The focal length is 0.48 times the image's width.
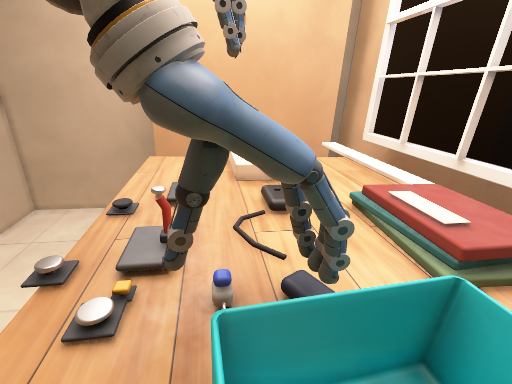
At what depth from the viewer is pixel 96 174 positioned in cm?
208.8

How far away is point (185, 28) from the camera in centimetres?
18.3

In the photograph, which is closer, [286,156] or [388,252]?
[286,156]

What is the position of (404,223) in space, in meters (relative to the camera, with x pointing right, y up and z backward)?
(0.314, -0.067, -0.534)

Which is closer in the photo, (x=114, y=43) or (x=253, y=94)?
(x=114, y=43)

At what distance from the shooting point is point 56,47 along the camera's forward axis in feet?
5.68

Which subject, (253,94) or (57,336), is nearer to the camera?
(57,336)

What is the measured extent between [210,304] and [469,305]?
29.7cm

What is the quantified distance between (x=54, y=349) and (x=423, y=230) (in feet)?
1.94

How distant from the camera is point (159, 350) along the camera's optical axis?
0.966 feet

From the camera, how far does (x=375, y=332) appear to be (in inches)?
9.61

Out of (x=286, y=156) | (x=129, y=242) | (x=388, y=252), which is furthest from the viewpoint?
(x=388, y=252)

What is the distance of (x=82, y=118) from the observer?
1.92 meters

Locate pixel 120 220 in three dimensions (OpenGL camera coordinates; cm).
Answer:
(-30.6, -6.4, -57.1)

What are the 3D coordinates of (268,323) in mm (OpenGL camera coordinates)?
(10, -107, -205)

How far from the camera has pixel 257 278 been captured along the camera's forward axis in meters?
0.42

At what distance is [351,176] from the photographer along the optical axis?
38.29 inches

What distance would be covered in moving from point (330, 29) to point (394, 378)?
77.35 inches

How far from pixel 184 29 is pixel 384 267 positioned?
472mm

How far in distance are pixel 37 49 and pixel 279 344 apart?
7.851 feet

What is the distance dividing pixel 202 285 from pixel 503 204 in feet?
3.99

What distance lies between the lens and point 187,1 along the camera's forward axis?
4.952ft

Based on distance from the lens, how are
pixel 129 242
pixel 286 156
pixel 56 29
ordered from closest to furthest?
1. pixel 286 156
2. pixel 129 242
3. pixel 56 29
